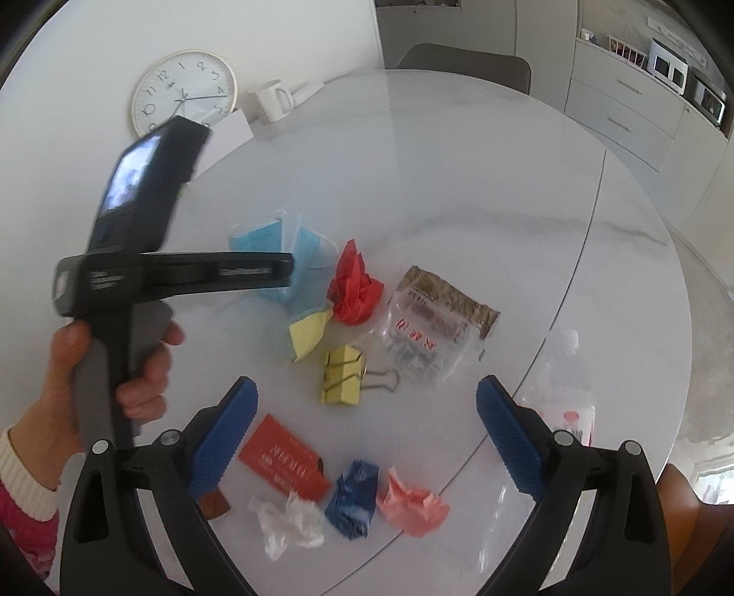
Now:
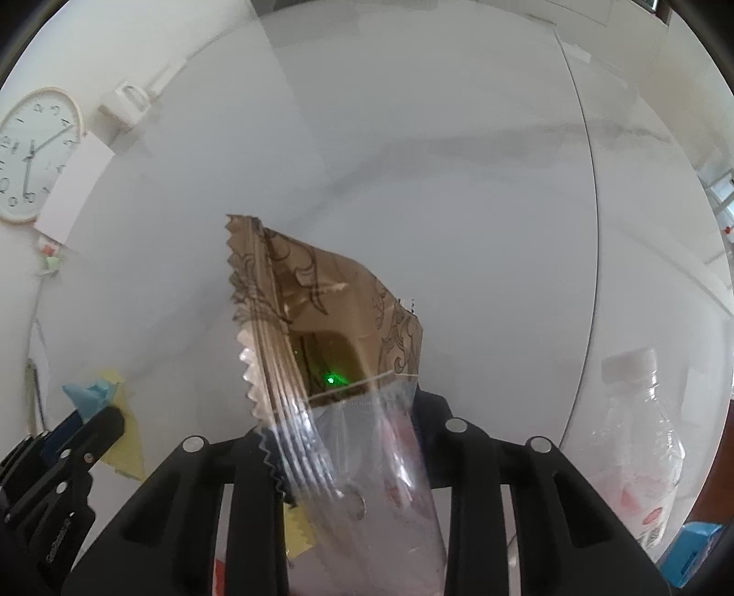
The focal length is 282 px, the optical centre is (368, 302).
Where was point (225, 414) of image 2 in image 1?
[336, 335]
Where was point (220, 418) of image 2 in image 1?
[332, 337]
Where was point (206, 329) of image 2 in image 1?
hidden
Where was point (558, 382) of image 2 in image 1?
[531, 370]
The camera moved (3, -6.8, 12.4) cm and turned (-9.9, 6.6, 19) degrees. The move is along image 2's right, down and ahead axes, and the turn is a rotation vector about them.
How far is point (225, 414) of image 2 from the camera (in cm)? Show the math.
Match in image 1: (336, 335)
Lens distortion: too large to triangulate
Estimated depth ≈ 14.5 cm
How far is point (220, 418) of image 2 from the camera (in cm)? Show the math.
Match in image 1: (332, 337)
Lens distortion: too large to triangulate
Estimated depth ≈ 14.5 cm
